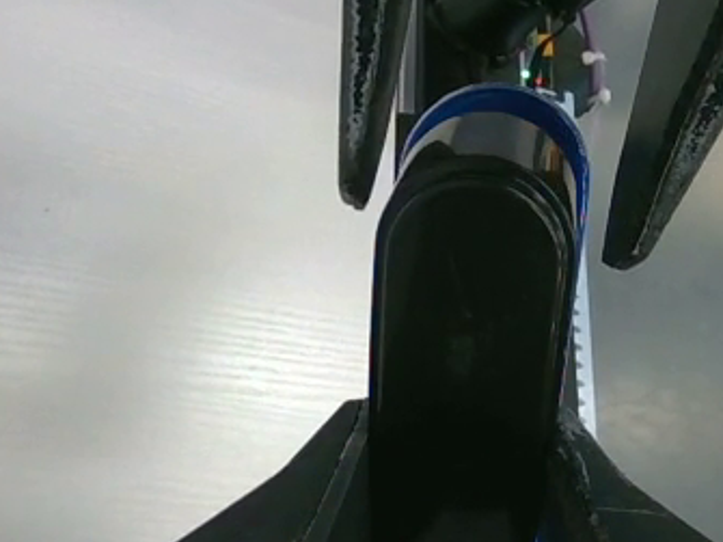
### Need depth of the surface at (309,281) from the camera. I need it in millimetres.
434 millimetres from the camera.

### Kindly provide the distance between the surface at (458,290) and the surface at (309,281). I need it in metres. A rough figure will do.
Just about 0.33 metres.

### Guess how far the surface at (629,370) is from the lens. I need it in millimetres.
495 millimetres, roughly.

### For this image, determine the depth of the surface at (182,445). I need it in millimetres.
Approximately 377 millimetres.

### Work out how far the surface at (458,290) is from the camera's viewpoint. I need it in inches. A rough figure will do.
Its depth is about 4 inches.

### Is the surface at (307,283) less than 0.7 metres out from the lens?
yes

